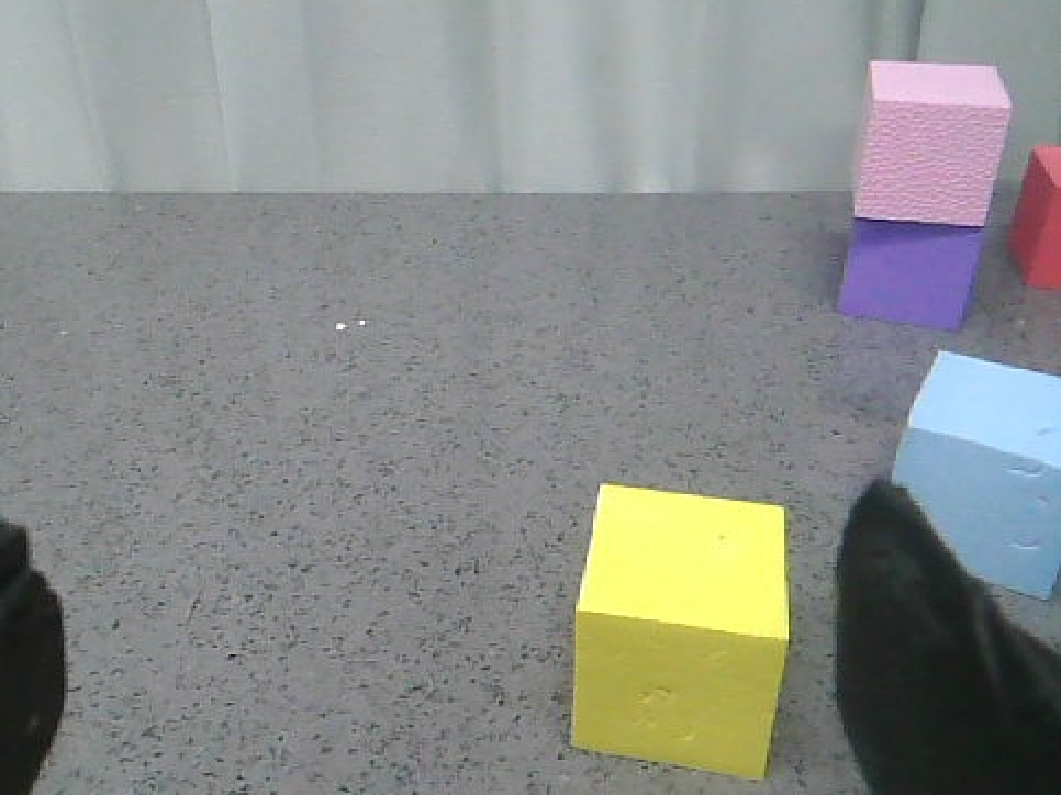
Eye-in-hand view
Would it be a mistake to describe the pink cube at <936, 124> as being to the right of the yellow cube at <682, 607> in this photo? no
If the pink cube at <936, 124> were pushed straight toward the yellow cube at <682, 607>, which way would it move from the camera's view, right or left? left
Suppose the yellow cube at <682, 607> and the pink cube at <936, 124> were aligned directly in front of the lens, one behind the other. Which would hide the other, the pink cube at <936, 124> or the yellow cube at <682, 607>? the yellow cube
